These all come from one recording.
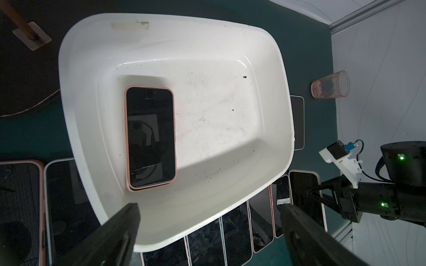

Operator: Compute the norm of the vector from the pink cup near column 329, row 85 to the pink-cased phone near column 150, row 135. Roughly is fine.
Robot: 510mm
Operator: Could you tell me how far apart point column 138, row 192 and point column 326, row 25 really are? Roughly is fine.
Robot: 772mm
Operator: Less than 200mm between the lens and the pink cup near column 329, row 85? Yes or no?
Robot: no
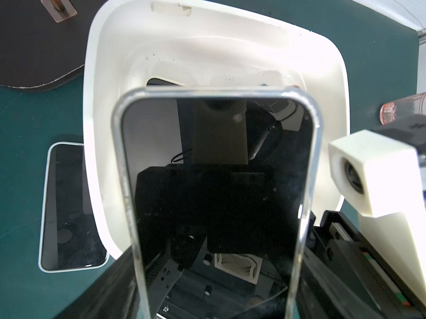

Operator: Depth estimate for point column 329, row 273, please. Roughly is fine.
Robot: 72mm
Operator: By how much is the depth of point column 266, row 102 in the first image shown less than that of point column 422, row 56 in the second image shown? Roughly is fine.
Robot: 124mm
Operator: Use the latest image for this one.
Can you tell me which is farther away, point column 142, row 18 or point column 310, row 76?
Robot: point column 310, row 76
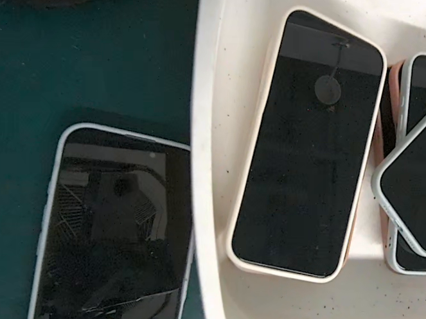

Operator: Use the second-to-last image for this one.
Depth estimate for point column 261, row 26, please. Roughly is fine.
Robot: 227mm
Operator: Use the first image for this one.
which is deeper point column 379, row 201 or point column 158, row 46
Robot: point column 379, row 201
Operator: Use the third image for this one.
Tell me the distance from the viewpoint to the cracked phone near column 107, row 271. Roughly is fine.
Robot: 270mm
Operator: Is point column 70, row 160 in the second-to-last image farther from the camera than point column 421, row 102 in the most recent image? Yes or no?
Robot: no
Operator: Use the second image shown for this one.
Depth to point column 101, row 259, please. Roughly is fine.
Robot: 247mm
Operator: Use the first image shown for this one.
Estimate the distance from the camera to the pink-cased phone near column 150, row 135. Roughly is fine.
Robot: 234mm
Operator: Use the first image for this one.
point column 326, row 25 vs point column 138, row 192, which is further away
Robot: point column 326, row 25
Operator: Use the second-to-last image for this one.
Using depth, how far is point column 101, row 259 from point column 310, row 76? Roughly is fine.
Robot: 420mm
